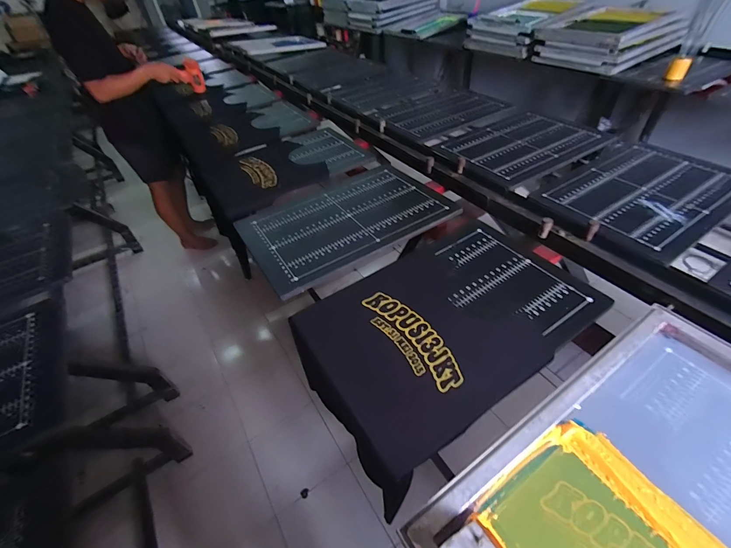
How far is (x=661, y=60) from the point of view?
1.698 meters

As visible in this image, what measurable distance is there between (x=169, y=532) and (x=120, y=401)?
59.1 cm

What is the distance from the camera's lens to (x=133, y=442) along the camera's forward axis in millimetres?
1256

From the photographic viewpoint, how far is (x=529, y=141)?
126.8 cm

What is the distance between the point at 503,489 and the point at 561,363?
0.849ft

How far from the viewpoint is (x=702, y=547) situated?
43.7 cm

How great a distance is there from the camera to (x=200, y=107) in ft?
5.488

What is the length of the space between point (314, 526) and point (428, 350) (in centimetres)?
88.7

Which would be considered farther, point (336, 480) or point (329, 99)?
point (329, 99)

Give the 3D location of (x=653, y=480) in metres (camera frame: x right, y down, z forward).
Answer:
(0.426, 0.304, 0.497)

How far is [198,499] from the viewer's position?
4.008 ft

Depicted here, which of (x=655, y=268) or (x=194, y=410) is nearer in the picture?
(x=655, y=268)

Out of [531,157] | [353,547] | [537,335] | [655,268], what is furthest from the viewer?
[531,157]

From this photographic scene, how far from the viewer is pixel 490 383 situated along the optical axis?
62.4 cm

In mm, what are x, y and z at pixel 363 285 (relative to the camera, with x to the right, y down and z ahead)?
(-5, 27, 807)

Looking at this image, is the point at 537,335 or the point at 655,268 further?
the point at 655,268

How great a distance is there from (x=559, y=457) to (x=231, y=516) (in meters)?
1.161

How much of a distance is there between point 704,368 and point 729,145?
2204 millimetres

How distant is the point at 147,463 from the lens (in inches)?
50.24

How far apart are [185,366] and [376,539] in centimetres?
119.1

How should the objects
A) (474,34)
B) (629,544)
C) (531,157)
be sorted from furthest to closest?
1. (474,34)
2. (531,157)
3. (629,544)

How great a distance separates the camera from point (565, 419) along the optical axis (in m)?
0.559

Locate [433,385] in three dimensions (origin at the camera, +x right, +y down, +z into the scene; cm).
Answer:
(12.6, 20.8, 62.9)
